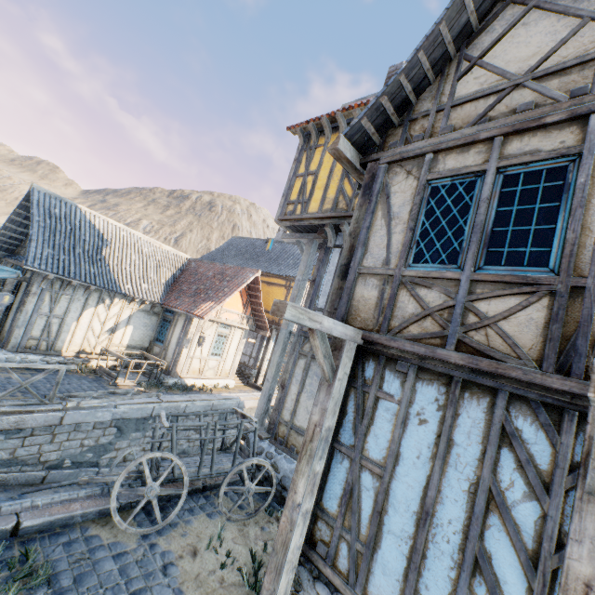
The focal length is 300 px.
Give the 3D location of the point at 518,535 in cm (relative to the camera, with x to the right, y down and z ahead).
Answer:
(202, 217, 272)

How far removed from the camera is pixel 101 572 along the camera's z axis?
402 centimetres

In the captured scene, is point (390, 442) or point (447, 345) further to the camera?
point (390, 442)

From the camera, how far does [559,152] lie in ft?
10.5

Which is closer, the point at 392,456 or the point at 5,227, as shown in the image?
the point at 392,456

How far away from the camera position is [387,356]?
405cm

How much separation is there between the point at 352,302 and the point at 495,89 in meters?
3.40

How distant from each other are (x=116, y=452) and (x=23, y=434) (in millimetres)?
2861

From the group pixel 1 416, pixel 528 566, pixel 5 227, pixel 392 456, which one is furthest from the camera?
pixel 5 227

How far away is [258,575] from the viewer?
4.74m

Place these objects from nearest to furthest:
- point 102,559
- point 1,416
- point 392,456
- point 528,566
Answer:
1. point 528,566
2. point 392,456
3. point 102,559
4. point 1,416

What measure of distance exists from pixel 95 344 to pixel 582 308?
1501 cm

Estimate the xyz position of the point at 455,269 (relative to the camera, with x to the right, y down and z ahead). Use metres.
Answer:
(1.92, -0.35, 3.63)

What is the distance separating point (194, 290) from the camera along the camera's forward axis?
14.9m

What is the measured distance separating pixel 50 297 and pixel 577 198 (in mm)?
14421

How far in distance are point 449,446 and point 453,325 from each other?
4.39ft

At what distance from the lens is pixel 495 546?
281 cm

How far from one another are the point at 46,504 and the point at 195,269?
13.0m

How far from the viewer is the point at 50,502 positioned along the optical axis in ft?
16.0

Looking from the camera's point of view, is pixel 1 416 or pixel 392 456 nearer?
pixel 392 456

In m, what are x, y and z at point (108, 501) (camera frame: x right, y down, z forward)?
(-3.25, 3.50, 5.11)

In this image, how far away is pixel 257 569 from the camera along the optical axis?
4.47 metres

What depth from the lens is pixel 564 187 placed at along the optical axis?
310cm
